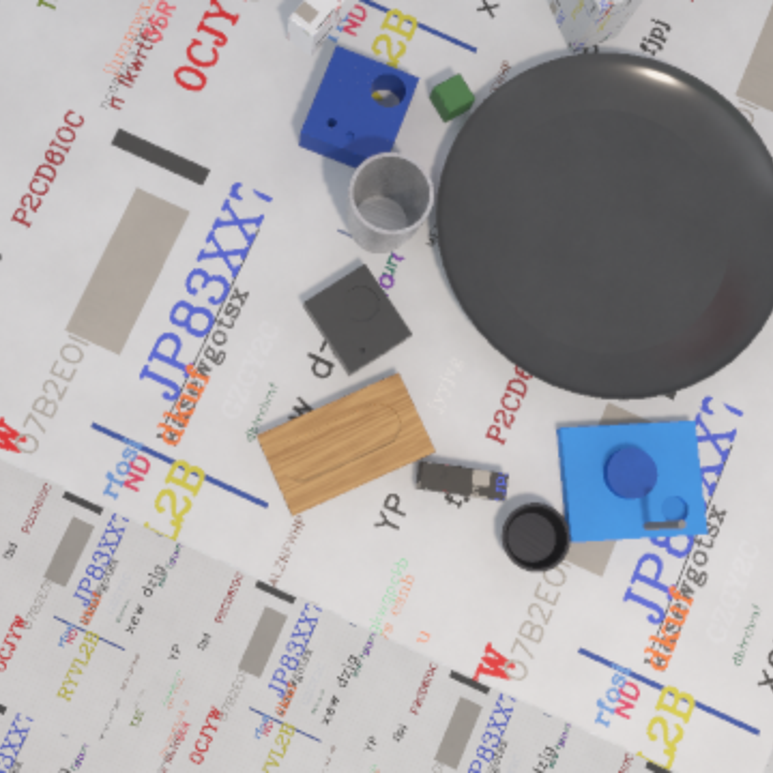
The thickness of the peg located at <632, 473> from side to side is 37 millimetres.
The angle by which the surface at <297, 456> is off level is 1 deg.
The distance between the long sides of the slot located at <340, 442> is 32 millimetres.
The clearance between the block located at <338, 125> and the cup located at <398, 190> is 9 millimetres.
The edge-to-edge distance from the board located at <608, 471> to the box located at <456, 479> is 43 millimetres.
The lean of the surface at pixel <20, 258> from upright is 90 deg.
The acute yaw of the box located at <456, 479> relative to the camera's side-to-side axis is 8 deg.
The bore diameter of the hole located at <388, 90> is 27 millimetres.
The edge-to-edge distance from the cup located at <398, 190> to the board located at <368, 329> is 11 millimetres.
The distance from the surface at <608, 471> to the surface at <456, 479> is 111 millimetres.
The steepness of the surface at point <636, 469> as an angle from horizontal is 0 deg.
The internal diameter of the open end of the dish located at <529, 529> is 45 millimetres.
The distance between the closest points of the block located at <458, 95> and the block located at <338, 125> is 12 millimetres.
